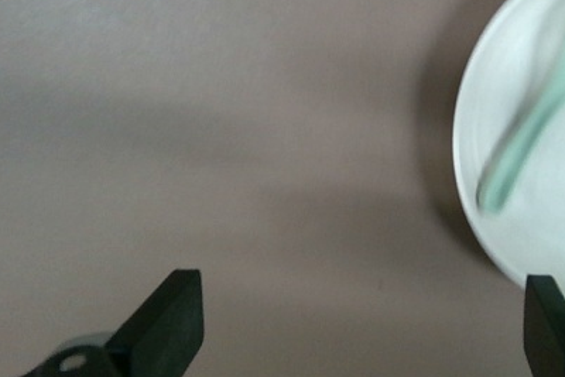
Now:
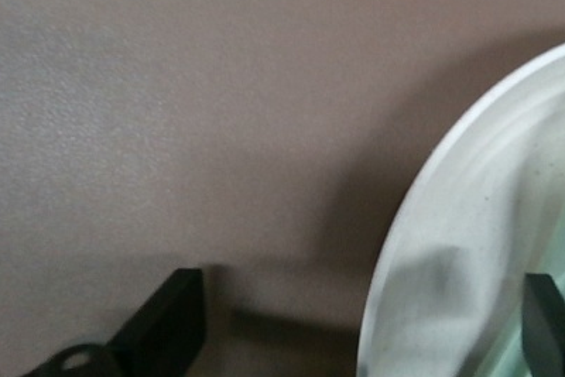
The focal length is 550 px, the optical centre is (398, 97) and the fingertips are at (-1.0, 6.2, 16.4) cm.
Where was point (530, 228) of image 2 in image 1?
[542, 67]
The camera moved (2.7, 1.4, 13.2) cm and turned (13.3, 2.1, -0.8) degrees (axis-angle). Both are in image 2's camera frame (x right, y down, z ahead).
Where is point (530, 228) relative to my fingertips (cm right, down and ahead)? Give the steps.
In image 1: (542, 67)
Lens distortion: small
With the camera's turn undone = (542, 67) rotated by (-13.3, -2.1, 0.8) degrees = (522, 197)
Shift in y = 197 - 228 = -31 px
Pixels from centre = 197 - 97 = 100 px
Depth = (focal length * move down - pixels from centre * move ahead) / shift = (550 * 1.4 - 100 * 13.2) / (-31) = (770 - 1320) / (-31) = -550 / (-31) = 17.7 cm
Right of the camera = (x - centre x) * depth / focal length = (530 - 398) * 17.7 / 550 = 4.2 cm
Down from the camera = (y - centre y) * depth / focal length = (228 - 97) * 17.7 / 550 = 4.2 cm
From the fingertips = (right, down, depth) - fingertips = (4.2, 4.2, 17.7) - (-1.0, 6.2, 16.4) = (5.2, -2.0, 1.3) cm
Between the fingers? no
